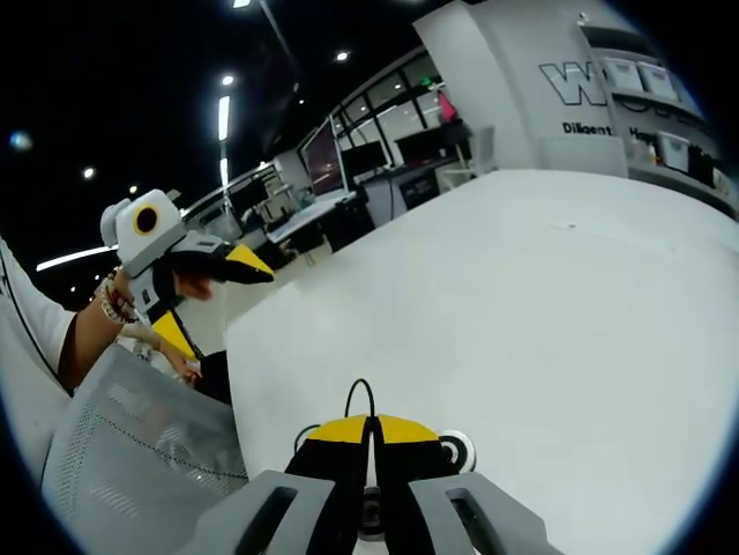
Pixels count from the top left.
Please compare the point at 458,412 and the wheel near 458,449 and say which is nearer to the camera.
The wheel near 458,449.
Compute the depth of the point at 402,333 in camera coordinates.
27.7 centimetres.
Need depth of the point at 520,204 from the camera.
47.8 centimetres.
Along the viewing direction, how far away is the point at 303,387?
25.6 centimetres.
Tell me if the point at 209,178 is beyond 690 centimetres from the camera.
No.
